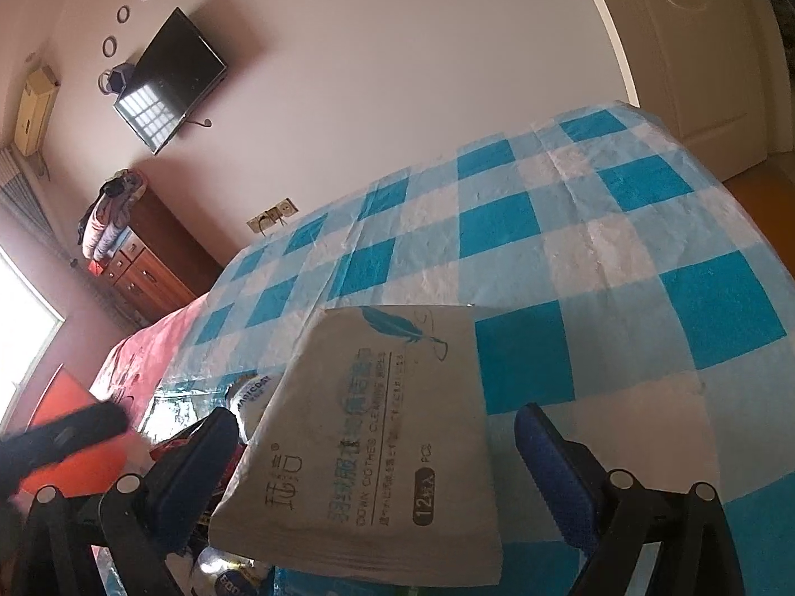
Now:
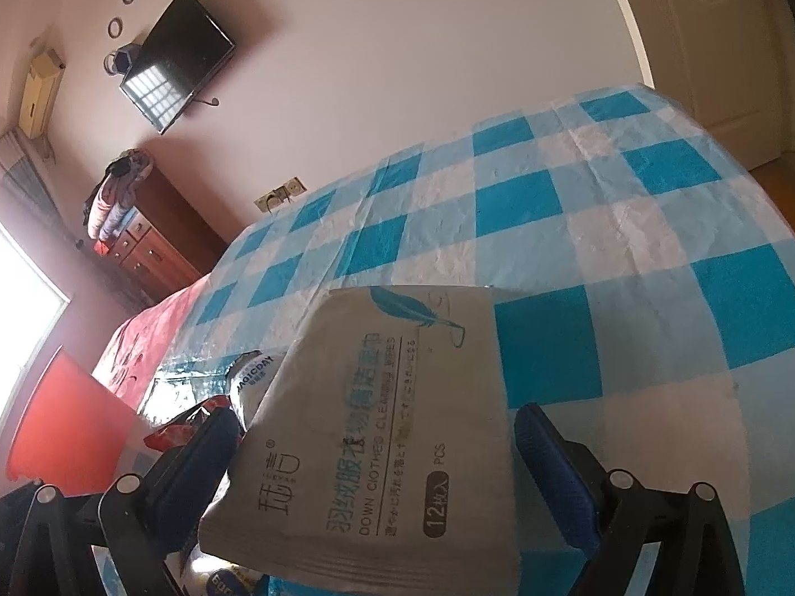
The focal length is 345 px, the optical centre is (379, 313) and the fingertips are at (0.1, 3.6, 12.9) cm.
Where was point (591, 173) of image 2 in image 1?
[568, 193]
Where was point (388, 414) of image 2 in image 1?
[379, 419]
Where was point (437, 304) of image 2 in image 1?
[422, 321]
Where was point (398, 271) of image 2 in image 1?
[387, 291]
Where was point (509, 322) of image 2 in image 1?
[488, 336]
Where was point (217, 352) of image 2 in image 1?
[216, 371]
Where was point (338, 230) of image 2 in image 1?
[330, 252]
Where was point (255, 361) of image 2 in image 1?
[253, 380]
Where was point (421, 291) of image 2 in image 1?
[408, 310]
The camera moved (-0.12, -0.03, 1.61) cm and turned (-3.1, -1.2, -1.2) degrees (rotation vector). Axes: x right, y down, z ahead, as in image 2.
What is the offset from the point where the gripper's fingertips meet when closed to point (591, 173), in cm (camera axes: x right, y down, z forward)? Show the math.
Same point in image 1: (568, 193)
Lens distortion: too large to triangulate
Estimated depth ≈ 17.7 cm
Right of the camera ≈ 13.6 cm
Down from the camera ≈ -9.0 cm
From the fingertips = (right, down, depth) − fingertips = (13.6, -9.0, 17.7) − (0.1, 3.6, 12.9) = (13.5, -12.6, 4.8) cm
Between the fingers? no
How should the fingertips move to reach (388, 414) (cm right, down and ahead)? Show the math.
Same point in image 1: (379, 419)
Lens distortion: small
With the camera's turn undone = (379, 419) rotated by (3.1, 1.2, 1.2) degrees = (384, 399)
Disparity in y = 399 − 414 = -15 px
Pixels from centre = 399 − 313 = 86 px
Depth = (focal length × move down − pixels from centre × move ahead) / disparity = (345 × (-0.03) − 86 × 1.61) / (-15) = (-10.35 − 138.46) / (-15) = -148.81 / (-15) = 9.9 cm
Right of the camera = (x − centre x) × depth / focal length = (388 − 379) × 9.9 / 345 = 0.3 cm
Down from the camera = (y − centre y) × depth / focal length = (414 − 313) × 9.9 / 345 = 2.9 cm
From the fingertips = (right, down, depth) − fingertips = (0.3, 2.9, 9.9) − (0.1, 3.6, 12.9) = (0.2, -0.7, -3.0) cm
Between the fingers? maybe
